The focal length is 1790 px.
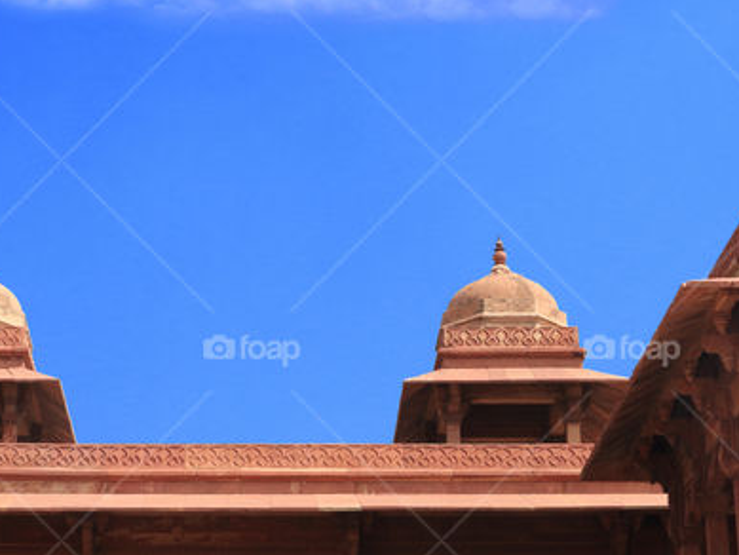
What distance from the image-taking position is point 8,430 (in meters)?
26.9

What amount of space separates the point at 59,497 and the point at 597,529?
6193mm

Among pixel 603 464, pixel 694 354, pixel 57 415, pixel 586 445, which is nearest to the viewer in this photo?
pixel 694 354

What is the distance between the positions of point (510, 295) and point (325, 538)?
32.7 feet

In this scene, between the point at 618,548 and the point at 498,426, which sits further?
the point at 498,426

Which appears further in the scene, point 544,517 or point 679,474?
point 544,517

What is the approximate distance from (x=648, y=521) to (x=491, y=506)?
5.78 feet

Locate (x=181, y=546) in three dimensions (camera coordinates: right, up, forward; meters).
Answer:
(-2.18, -3.12, 20.59)

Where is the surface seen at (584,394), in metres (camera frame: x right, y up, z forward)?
(3.18, -1.75, 26.96)

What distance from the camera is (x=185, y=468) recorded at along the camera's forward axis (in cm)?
2112

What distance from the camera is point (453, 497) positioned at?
68.1 feet

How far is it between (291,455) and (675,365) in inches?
282

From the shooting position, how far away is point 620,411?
54.3 feet

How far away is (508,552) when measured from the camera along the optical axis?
20902 millimetres

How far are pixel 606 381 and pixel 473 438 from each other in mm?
2767

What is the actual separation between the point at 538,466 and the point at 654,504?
231 centimetres

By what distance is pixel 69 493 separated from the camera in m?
20.7

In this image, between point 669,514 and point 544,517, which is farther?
point 544,517

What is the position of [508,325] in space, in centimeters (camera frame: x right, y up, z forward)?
(223, -79, 2925)

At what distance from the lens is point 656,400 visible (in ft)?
53.6

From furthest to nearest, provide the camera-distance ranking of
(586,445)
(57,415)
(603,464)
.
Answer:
1. (57,415)
2. (586,445)
3. (603,464)

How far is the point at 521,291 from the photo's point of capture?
29.9 m

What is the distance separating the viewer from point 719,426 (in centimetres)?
1551
